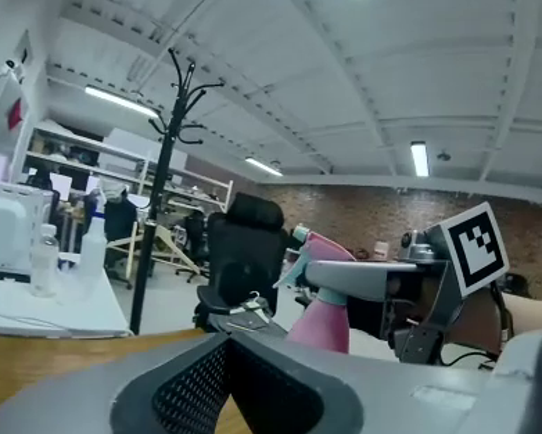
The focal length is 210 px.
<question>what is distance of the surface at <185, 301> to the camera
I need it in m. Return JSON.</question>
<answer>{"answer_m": 2.187}</answer>
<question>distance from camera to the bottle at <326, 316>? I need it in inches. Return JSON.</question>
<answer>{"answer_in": 8.3}</answer>
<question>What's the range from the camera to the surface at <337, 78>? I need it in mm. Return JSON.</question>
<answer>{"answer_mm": 2163}</answer>
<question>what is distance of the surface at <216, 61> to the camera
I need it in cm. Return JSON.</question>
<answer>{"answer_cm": 209.2}</answer>
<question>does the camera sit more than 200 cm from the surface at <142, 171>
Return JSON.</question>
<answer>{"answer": true}</answer>
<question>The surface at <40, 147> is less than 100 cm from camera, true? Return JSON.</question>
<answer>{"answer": false}</answer>
